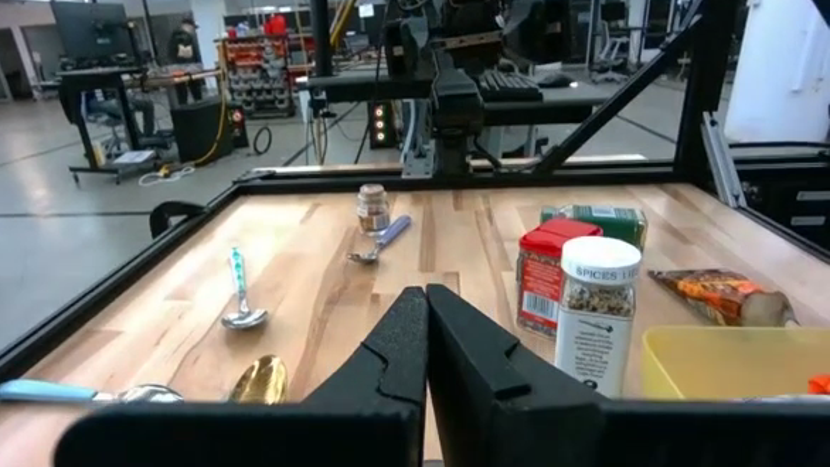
(1) A robot computes the horizontal offset from the white round lid to the light-blue handle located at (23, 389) in image pixels, with x increasing rightward. Is that offset negative or positive?
Solution: Negative
(2) Suppose the white round lid gets flicked horizontally so it crosses the whole picture before leaving. Does it go left or right?
Solution: Left
(3) If this photo were flipped top-to-bottom, on which side would the light-blue handle appear, left or right?
Solution: Left
